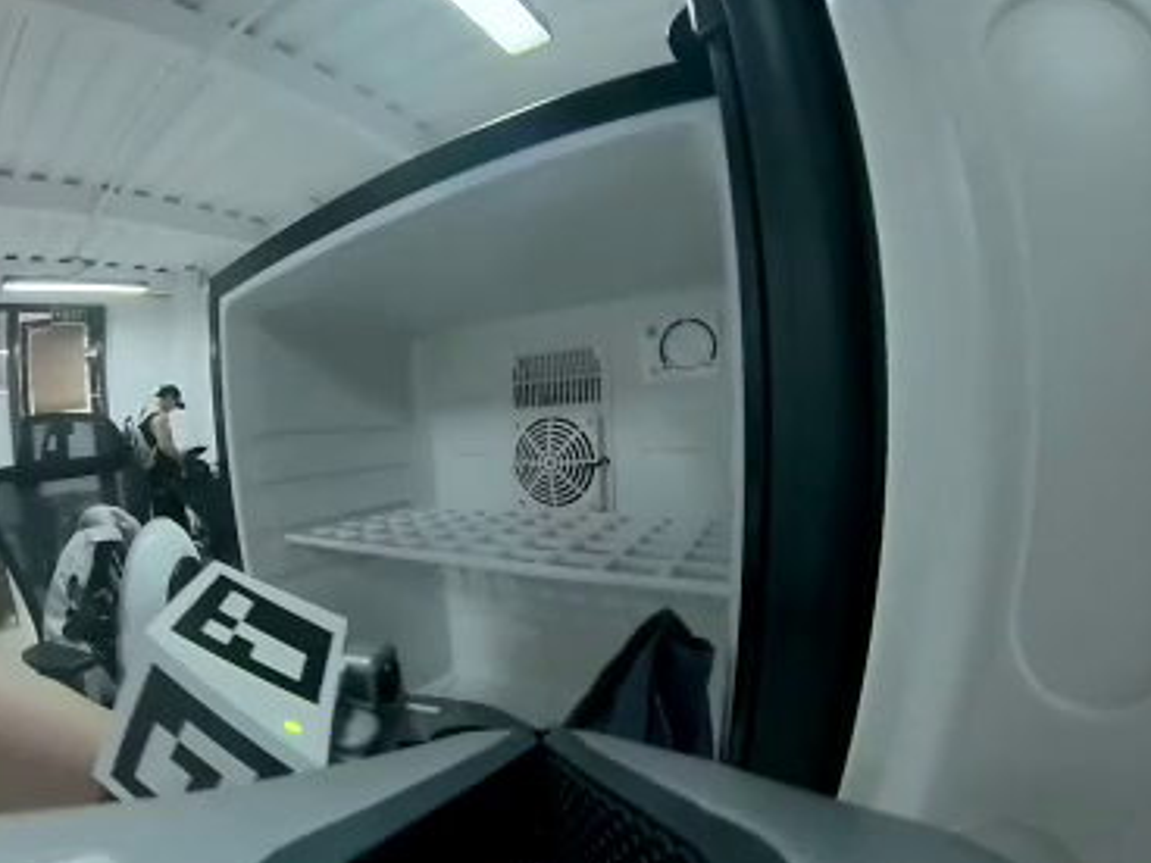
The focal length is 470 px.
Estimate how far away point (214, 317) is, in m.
0.33
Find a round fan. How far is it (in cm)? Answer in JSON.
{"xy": [558, 461], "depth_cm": 41.9}
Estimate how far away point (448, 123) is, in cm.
234.9
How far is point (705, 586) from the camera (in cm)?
21.5
